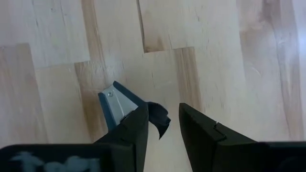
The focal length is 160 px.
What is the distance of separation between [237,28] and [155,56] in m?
0.081

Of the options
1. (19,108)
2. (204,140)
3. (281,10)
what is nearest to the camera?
(204,140)

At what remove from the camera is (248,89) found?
150 millimetres

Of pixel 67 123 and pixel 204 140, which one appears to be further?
pixel 67 123

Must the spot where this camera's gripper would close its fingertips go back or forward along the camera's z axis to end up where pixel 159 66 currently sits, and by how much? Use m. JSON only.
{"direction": "forward", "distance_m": 0.027}

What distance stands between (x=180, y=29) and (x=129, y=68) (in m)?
0.055

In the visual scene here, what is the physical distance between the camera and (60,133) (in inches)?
5.11

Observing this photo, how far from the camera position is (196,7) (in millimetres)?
137

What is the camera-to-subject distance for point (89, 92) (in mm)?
130

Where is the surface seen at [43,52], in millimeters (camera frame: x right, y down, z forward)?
(-87, -26, 124)

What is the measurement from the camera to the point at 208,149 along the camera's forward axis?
0.066 metres

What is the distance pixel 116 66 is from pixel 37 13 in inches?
2.91

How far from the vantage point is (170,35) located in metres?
0.136

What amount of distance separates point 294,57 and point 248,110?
0.229ft

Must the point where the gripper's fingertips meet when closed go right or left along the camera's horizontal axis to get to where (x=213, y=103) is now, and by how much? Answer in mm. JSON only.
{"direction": "right", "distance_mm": 46}

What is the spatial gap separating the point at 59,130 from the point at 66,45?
71 millimetres

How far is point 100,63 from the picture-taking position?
0.425ft

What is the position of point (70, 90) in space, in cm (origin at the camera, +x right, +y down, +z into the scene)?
(-6.8, 0.5, 12.9)

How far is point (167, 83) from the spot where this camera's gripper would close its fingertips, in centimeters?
3.5

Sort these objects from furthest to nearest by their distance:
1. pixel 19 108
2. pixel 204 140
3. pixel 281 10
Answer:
pixel 281 10 > pixel 19 108 > pixel 204 140

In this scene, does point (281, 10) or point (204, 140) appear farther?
point (281, 10)

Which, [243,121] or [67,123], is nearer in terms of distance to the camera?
[67,123]

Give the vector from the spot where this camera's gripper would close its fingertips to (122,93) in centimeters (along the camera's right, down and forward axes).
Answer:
(-3.3, -1.2, 1.0)

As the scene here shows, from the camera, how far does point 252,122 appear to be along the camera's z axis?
0.502 feet

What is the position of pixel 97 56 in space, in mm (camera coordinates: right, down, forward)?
(-45, -23, 129)

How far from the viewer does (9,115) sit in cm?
12.4

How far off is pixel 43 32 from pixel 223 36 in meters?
0.154
